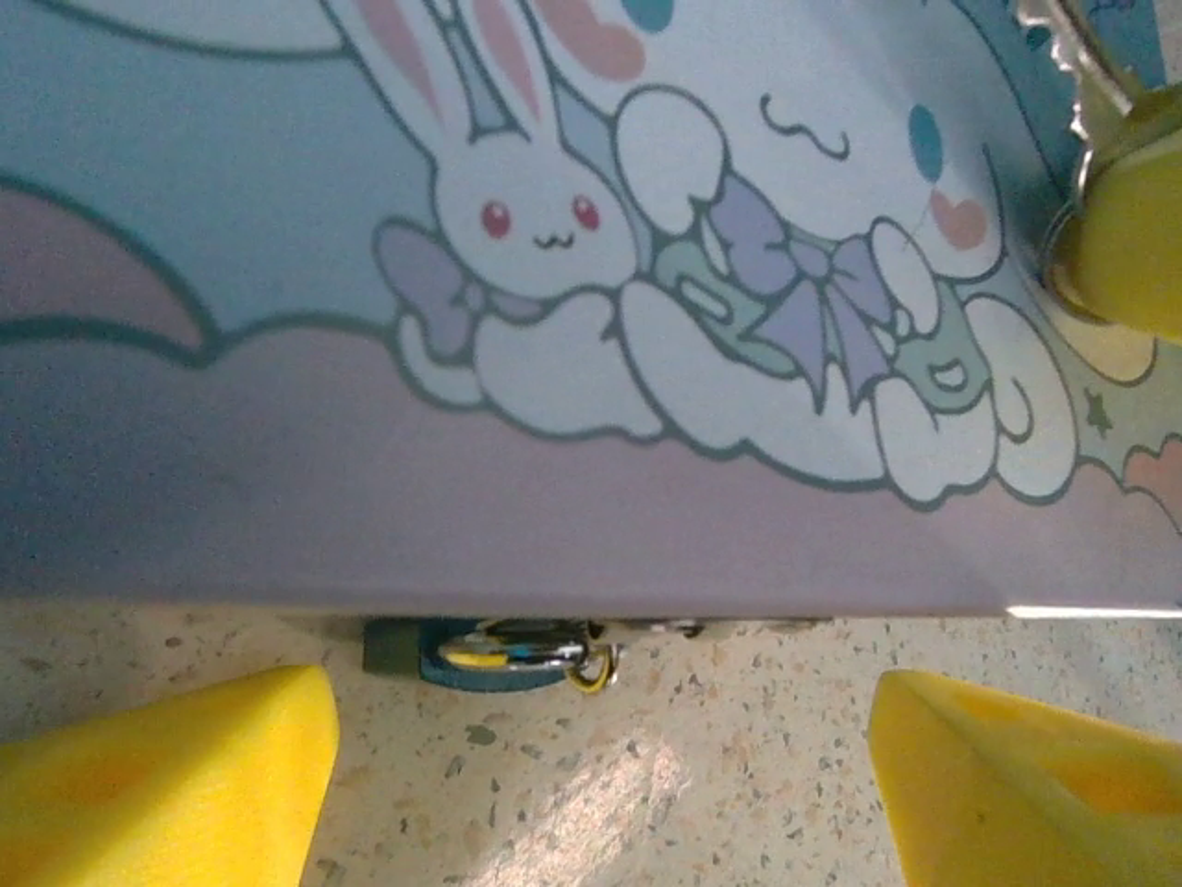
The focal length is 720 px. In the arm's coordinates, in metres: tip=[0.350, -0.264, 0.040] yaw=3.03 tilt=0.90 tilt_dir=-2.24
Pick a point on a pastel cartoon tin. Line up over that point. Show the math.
Pastel cartoon tin: at (277, 462)
Where the gripper would land: (506, 691)
Offset right in the picture ≈ -0.048 m
Offset up in the picture ≈ 0.018 m
Picture right, in the arm's axes = (cos(yaw), sin(yaw)) = (cos(3.03), sin(3.03)) = (-0.994, 0.111)
Picture up, in the arm's axes = (-sin(yaw), cos(yaw)) = (-0.111, -0.994)
Move = offset right × picture right + offset up × picture up = -0.048 × (-0.994, 0.111) + 0.018 × (-0.111, -0.994) = (0.046, -0.023) m
Goal = tip + move = (0.350, -0.264) + (0.046, -0.023) = (0.396, -0.287) m
Length of the move = √(0.046² + (-0.023)²) = 0.051 m
Lined up to begin with (within 0.02 m)? 0.051 ≥ 0.02, so no
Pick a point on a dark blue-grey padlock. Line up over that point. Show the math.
Dark blue-grey padlock: at (484, 651)
Where the gripper would land: (506, 691)
Offset right in the picture ≈ -0.014 m
Offset up in the picture ≈ 0.007 m
Picture right, in the arm's axes = (cos(yaw), sin(yaw)) = (cos(3.03), sin(3.03)) = (-0.994, 0.111)
Picture up, in the arm's axes = (-sin(yaw), cos(yaw)) = (-0.111, -0.994)
Move = offset right × picture right + offset up × picture up = -0.014 × (-0.994, 0.111) + 0.007 × (-0.111, -0.994) = (0.013, -0.009) m
Goal = tip + move = (0.350, -0.264) + (0.013, -0.009) = (0.363, -0.273) m
Length of the move = √(0.013² + (-0.009)²) = 0.016 m
Lined up to begin with (within 0.02 m)? 0.016 < 0.02, so yes
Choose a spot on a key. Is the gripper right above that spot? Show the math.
Key: at (1077, 56)
Where the gripper would land: (506, 691)
Offset right in the picture ≈ 0.014 m
Offset up in the picture ≈ 0.062 m
Picture right, in the arm's axes = (cos(yaw), sin(yaw)) = (cos(3.03), sin(3.03)) = (-0.994, 0.111)
Picture up, in the arm's axes = (-sin(yaw), cos(yaw)) = (-0.111, -0.994)
Move = offset right × picture right + offset up × picture up = 0.014 × (-0.994, 0.111) + 0.062 × (-0.111, -0.994) = (-0.021, -0.060) m
Goal = tip + move = (0.350, -0.264) + (-0.021, -0.060) = (0.329, -0.324) m
Length of the move = √((-0.021)² + (-0.060)²) = 0.064 m
Lined up (within 0.02 m)? 0.064 ≥ 0.02, so no
